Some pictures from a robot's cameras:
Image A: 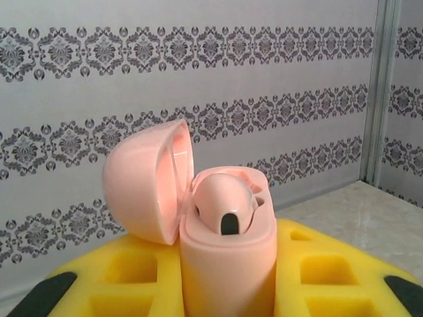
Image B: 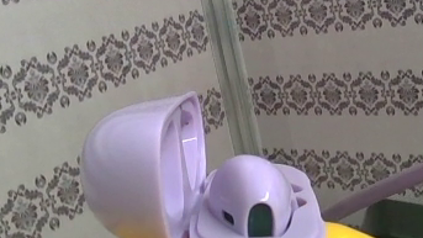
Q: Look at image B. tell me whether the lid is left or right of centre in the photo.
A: left
